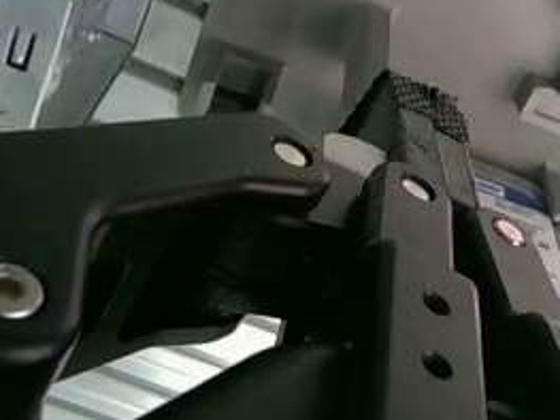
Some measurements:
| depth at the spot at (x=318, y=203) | 12 centimeters |
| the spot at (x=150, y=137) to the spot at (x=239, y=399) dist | 4 centimeters |
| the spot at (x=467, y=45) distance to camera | 36 centimeters |
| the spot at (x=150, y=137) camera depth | 11 centimeters |
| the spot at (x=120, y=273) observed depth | 10 centimeters |
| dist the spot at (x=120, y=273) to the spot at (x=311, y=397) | 3 centimeters |
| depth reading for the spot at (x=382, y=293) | 9 centimeters |
